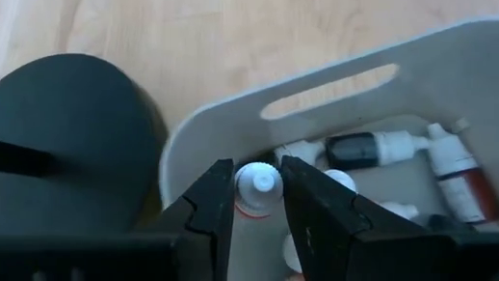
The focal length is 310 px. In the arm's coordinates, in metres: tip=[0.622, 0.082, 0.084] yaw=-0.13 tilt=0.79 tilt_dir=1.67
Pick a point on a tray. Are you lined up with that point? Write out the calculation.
Tray: at (456, 43)
Spot straight below the gripper: (255, 165)
Error right in the image ≈ 0.072 m
Error up in the image ≈ 0.039 m
Image right, in the arm's axes = (cos(yaw), sin(yaw)) = (cos(-0.13), sin(-0.13)) = (0.992, -0.130)
Image up, in the arm's axes = (-sin(yaw), cos(yaw)) = (0.130, 0.992)
Move = error right · image right + error up · image up = 0.072 · (0.992, -0.130) + 0.039 · (0.130, 0.992) = (0.076, 0.029) m
New position = tip + move = (0.622, 0.082) + (0.076, 0.029) = (0.698, 0.111) m
Length of the move = √(0.076² + 0.029²) = 0.081 m
Lined up (within 0.02 m)? 0.081 ≥ 0.02, so no
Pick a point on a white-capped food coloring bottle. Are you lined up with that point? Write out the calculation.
White-capped food coloring bottle: at (257, 186)
Spot straight below the gripper: (255, 165)
Error right in the image ≈ 0.001 m
Error up in the image ≈ -0.009 m
Image right, in the arm's axes = (cos(yaw), sin(yaw)) = (cos(-0.13), sin(-0.13)) = (0.992, -0.130)
Image up, in the arm's axes = (-sin(yaw), cos(yaw)) = (0.130, 0.992)
Move = error right · image right + error up · image up = 0.001 · (0.992, -0.130) + (-0.009) · (0.130, 0.992) = (0.000, -0.009) m
New position = tip + move = (0.622, 0.082) + (0.000, -0.009) = (0.622, 0.073) m
Length of the move = √(0.000² + (-0.009)²) = 0.009 m
Lined up (within 0.02 m)? 0.009 < 0.02, so yes
